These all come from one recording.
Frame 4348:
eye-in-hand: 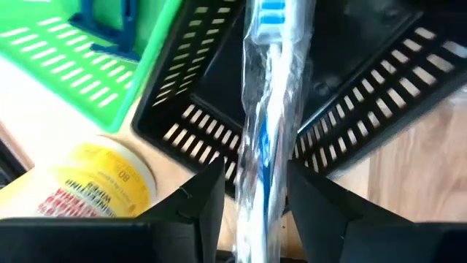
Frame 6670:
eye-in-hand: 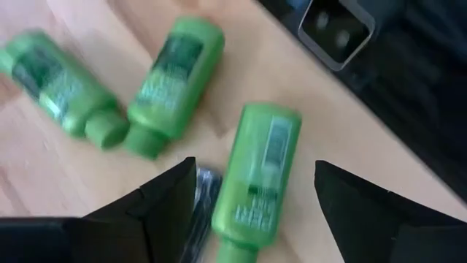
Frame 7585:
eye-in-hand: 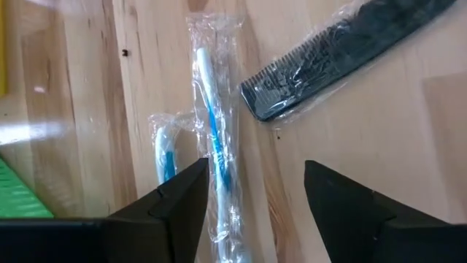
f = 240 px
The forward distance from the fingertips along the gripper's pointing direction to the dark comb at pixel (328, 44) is 6.1cm.
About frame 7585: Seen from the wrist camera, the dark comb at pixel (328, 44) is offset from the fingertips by 4.8cm to the right.
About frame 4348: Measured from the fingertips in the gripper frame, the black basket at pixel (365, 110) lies 5.9cm to the right, 2.5cm up and 2.5cm forward.
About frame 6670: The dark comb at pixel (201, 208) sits 8.2cm from the gripper's fingertips.
